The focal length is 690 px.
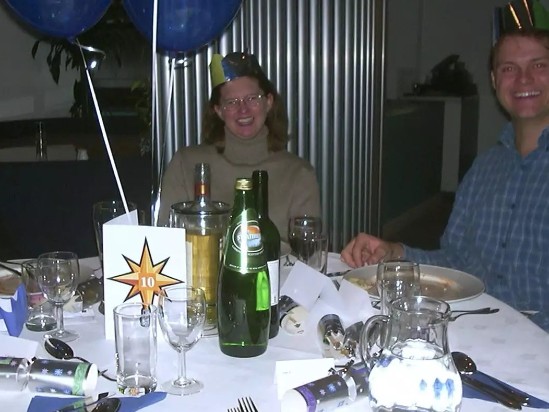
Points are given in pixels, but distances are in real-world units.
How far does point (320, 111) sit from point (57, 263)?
2.97 metres

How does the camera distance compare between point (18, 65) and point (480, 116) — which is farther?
point (480, 116)

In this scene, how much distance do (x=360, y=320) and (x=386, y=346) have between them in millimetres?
291

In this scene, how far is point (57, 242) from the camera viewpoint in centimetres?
282

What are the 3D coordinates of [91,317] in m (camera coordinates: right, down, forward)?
(-0.39, 0.24, 1.46)

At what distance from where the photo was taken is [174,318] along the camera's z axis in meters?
1.11

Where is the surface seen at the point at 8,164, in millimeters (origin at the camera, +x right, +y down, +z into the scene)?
(-1087, -169, 2766)

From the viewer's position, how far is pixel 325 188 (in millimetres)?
4263

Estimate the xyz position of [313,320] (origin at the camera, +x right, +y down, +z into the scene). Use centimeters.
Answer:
(8, 23, 140)

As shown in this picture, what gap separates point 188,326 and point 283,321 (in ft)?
1.11

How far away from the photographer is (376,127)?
4538mm

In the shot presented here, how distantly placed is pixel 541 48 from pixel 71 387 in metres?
1.64

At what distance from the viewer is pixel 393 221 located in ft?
20.1

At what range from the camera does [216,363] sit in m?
1.23

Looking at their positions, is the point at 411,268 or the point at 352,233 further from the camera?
the point at 352,233

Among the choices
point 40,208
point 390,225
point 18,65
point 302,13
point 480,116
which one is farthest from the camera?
point 480,116

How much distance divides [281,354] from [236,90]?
150 cm

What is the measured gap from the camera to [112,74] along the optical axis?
5.11m

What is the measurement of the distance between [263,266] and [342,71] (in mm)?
3082

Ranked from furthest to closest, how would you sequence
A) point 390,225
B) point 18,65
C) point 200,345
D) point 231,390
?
1. point 390,225
2. point 18,65
3. point 200,345
4. point 231,390

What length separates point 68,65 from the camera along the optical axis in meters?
4.86

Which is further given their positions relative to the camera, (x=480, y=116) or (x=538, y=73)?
(x=480, y=116)

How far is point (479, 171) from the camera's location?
222 centimetres
